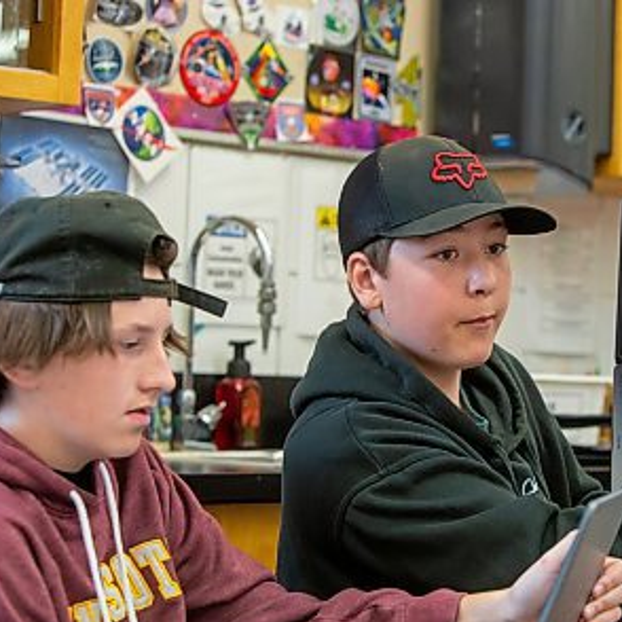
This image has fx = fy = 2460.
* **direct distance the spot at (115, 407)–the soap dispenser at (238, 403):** 1.77m
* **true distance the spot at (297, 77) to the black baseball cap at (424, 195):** 1.92m
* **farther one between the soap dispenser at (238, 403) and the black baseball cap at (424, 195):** the soap dispenser
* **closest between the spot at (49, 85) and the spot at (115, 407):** the spot at (115, 407)
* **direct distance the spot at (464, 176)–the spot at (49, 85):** 1.13m
